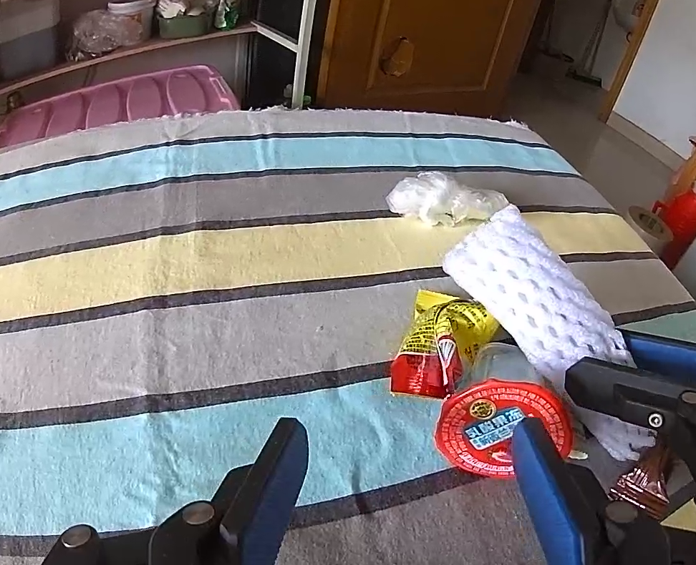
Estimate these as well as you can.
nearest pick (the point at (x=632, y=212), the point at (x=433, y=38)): the point at (x=632, y=212)
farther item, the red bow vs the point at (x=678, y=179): no red bow in this image
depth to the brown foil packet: 13.4 centimeters
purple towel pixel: not in view
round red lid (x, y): (x=493, y=430)
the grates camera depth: not in view
